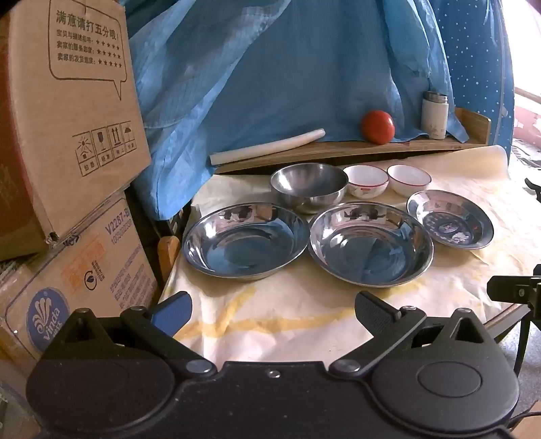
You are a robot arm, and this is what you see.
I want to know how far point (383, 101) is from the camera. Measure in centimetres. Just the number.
44.4

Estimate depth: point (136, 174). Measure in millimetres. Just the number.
204

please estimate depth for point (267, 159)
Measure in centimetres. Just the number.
44.0

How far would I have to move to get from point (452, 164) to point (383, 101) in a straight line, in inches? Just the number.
8.7

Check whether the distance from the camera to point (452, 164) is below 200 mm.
No

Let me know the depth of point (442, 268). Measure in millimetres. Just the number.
272

